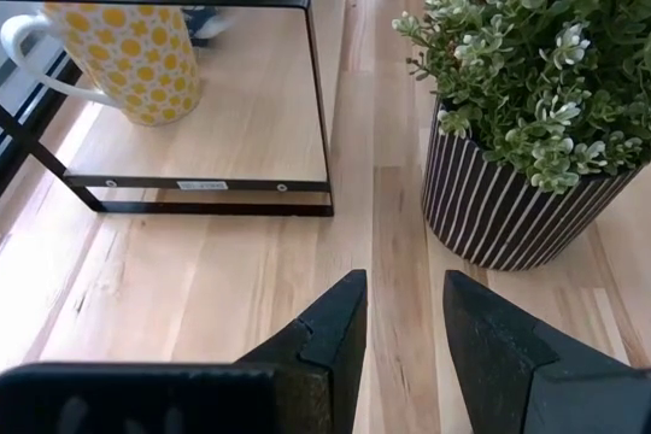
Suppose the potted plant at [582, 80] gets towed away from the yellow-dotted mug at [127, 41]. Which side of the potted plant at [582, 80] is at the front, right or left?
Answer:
Right.
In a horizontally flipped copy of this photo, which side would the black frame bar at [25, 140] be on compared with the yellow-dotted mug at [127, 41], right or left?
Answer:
Right.
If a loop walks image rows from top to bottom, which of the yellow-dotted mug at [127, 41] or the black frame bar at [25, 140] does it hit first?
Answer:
The yellow-dotted mug.
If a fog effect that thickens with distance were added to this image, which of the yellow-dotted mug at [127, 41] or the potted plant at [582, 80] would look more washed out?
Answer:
The yellow-dotted mug.
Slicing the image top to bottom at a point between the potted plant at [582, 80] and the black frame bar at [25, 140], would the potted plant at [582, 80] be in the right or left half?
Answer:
Right.
